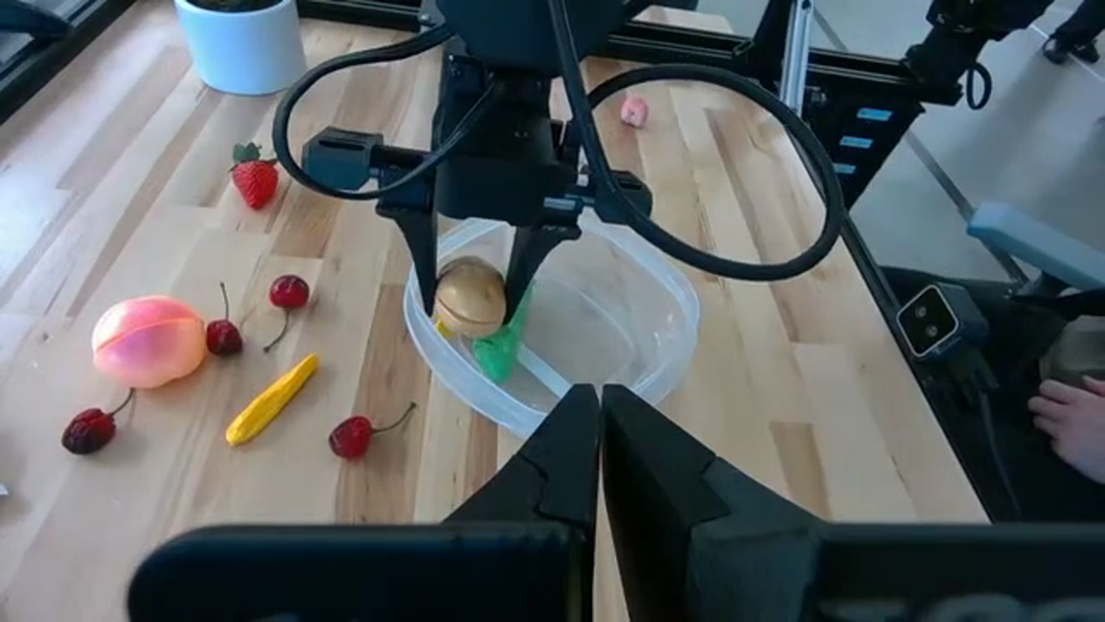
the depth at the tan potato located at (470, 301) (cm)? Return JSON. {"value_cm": 31.4}
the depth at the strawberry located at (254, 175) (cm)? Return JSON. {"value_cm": 42.1}
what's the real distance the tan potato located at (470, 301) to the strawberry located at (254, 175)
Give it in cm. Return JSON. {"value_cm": 23.2}
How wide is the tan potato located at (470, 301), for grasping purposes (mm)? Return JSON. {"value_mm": 40}
